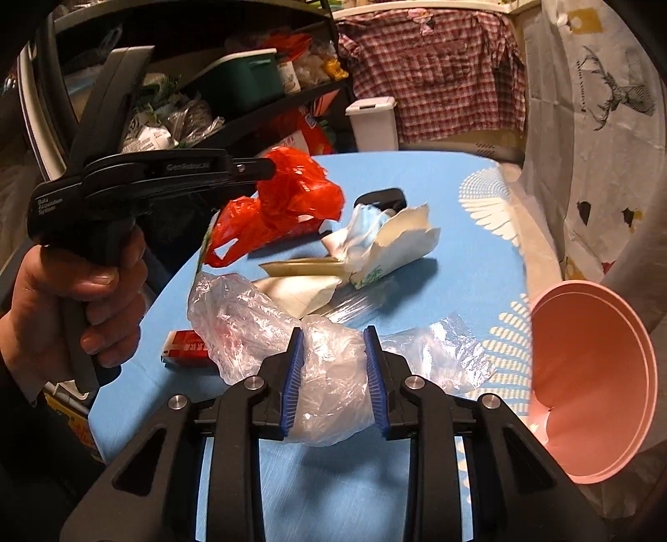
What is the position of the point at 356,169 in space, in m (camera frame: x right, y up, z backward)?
(0.045, 0.199, -0.463)

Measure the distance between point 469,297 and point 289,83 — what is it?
77.0 cm

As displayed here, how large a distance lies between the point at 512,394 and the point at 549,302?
171 millimetres

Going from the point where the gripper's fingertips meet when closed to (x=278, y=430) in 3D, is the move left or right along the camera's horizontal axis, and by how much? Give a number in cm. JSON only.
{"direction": "left", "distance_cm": 1.7}

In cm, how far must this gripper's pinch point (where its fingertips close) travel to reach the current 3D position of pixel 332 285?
9.8

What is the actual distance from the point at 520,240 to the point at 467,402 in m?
0.269

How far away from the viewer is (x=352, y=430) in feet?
0.348

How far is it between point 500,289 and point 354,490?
21.5 centimetres

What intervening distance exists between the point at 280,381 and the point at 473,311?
190mm

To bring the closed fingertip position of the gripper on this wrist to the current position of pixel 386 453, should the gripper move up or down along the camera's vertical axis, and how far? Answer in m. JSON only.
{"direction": "down", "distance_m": 0.091}

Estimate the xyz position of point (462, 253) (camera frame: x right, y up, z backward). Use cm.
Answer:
(14.2, 2.2, -25.7)

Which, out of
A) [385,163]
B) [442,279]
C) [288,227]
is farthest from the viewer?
[385,163]

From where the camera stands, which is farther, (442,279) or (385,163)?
(385,163)

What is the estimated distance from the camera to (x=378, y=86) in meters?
0.932

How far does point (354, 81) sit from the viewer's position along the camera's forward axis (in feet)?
3.125

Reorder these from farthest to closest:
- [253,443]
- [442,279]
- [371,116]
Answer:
[371,116], [442,279], [253,443]

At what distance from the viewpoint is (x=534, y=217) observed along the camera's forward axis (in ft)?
2.279

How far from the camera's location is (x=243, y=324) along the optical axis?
0.439 ft

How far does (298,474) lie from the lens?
0.145 metres

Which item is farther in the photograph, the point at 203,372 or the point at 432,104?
the point at 432,104

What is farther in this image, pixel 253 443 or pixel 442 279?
pixel 442 279

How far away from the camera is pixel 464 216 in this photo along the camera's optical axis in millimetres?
299

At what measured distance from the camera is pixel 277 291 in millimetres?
222

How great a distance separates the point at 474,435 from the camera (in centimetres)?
6.1

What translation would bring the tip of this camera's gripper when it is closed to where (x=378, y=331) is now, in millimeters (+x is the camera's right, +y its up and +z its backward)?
(39, -14, -91)

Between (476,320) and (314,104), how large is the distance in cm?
92.0

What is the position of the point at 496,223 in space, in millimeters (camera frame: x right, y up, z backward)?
(207, 64, -274)
